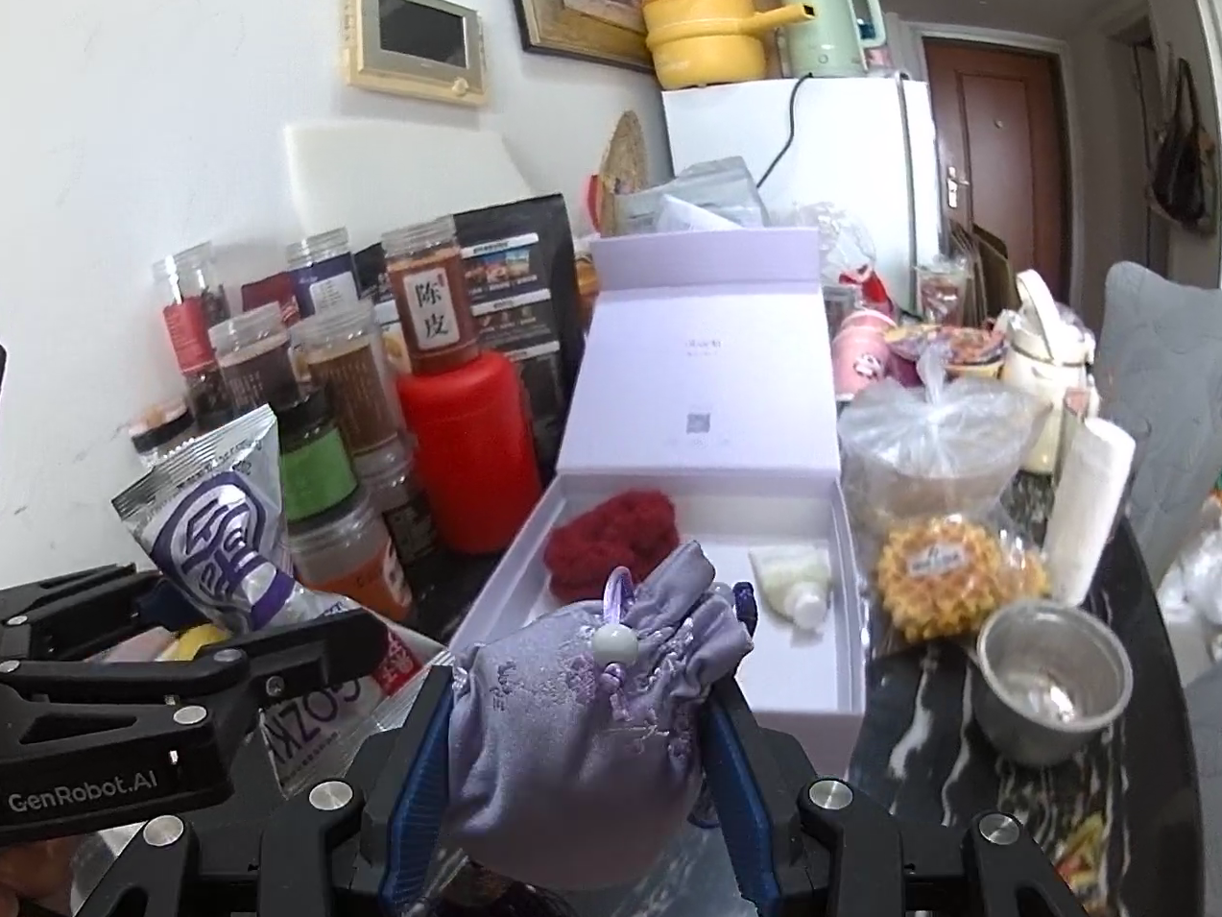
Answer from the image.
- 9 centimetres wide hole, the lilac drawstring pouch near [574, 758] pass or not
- yes
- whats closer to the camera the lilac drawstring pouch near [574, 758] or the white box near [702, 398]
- the lilac drawstring pouch
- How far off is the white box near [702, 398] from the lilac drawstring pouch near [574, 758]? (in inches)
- 16.2 inches
